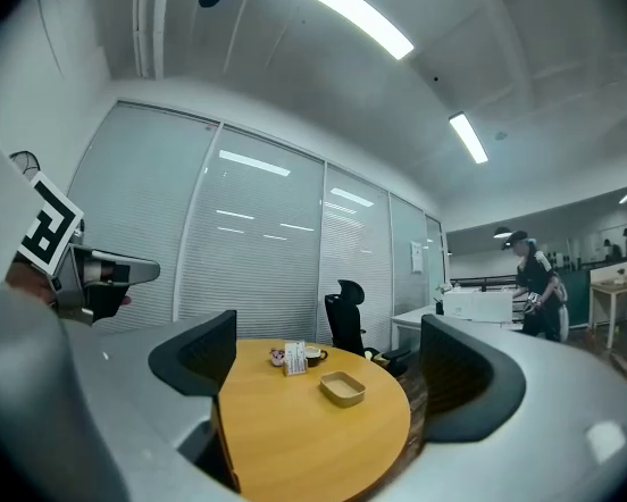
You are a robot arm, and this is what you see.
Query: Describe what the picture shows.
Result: A gripper's view of an office with a round wooden table holding a shallow tray and a few small items, with a black office chair, glass partitions and a person standing in the background.
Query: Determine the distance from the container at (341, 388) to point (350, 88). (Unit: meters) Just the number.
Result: 2.81
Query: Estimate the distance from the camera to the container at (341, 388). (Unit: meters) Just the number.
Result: 0.53
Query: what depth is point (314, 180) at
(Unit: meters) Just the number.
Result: 1.57
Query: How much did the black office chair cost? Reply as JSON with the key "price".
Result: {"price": "can't tell from the photo"}
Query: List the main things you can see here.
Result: Round wooden table, tray, office chair, glass partitions, person, ceiling lights, gripper
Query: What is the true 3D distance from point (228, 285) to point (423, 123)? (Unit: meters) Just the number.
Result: 3.21
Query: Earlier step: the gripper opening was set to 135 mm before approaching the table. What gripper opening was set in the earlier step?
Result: 135 mm
